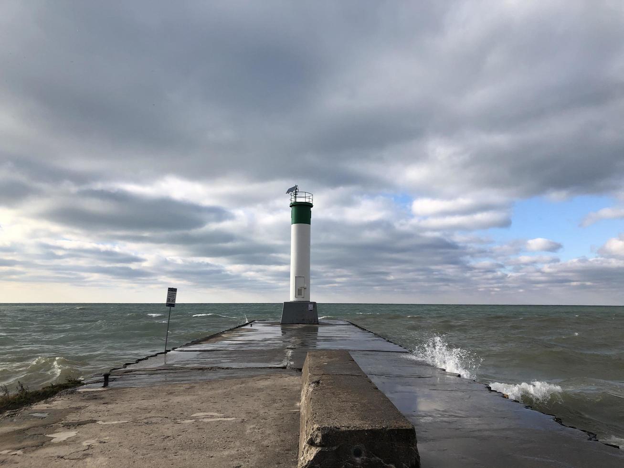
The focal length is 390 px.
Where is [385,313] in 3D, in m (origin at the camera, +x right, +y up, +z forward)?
(11.68, -12.63, 61.41)

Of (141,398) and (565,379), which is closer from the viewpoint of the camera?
(141,398)

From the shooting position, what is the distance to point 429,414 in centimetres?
447

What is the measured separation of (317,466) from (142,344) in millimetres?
19578

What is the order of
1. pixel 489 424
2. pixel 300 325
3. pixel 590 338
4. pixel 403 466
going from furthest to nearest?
pixel 590 338, pixel 300 325, pixel 489 424, pixel 403 466

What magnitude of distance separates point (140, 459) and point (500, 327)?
3382 centimetres

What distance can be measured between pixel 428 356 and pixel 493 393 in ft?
17.7

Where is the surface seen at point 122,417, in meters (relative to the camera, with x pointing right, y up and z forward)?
(-2.08, -2.02, 4.25)

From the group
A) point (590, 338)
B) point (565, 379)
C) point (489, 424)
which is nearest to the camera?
point (489, 424)

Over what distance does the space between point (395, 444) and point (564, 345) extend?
21.7 meters

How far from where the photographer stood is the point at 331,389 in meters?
3.67

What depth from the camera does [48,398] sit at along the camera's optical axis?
5.17m

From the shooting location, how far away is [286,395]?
5.17 meters

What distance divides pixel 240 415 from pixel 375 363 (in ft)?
15.0

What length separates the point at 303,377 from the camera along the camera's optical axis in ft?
16.7

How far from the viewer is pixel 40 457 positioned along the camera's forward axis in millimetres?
3180

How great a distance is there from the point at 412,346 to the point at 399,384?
12.2 metres

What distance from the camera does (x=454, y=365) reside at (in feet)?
35.1

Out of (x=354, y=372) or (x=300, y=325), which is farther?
(x=300, y=325)

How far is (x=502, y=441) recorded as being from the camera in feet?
12.1

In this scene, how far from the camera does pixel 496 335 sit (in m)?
24.2

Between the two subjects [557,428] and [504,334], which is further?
[504,334]

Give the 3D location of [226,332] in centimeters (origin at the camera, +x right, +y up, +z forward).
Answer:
(-367, -421, 1658)
